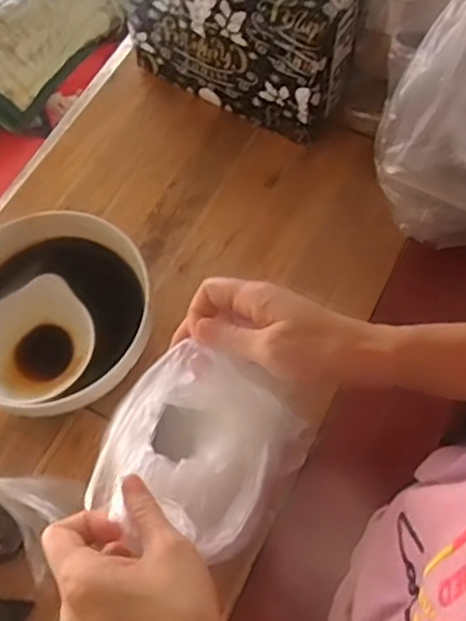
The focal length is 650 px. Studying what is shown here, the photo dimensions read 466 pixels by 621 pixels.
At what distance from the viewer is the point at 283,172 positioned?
2.292ft

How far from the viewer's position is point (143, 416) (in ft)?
1.39

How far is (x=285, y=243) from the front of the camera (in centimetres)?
68.2

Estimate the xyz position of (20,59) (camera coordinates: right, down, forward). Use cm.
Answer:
(-39.3, -46.6, 117.5)

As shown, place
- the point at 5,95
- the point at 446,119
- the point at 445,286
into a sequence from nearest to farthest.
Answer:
the point at 446,119 → the point at 445,286 → the point at 5,95

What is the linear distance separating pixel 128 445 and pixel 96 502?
0.04m

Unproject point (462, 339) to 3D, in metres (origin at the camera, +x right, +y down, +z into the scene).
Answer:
(0.143, 0.017, 0.408)

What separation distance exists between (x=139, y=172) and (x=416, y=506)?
0.47 metres

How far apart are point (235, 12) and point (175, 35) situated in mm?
106

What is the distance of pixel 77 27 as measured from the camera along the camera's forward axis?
4.070ft

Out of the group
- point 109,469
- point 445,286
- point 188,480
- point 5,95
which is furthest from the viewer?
point 5,95

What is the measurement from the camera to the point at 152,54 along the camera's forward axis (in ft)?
2.36

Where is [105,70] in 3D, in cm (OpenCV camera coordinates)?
(-15.4, -28.9, 76.2)

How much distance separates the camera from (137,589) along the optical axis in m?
0.34

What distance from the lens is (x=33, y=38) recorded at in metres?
1.19

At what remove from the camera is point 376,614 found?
36.4 centimetres

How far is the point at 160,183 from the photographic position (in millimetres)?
702

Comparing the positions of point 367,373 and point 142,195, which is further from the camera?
point 142,195

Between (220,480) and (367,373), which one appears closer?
(367,373)

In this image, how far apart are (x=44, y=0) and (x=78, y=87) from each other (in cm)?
22.1

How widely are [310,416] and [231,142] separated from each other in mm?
323

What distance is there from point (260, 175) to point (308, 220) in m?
0.07

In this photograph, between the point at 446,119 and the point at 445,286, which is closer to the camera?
the point at 446,119
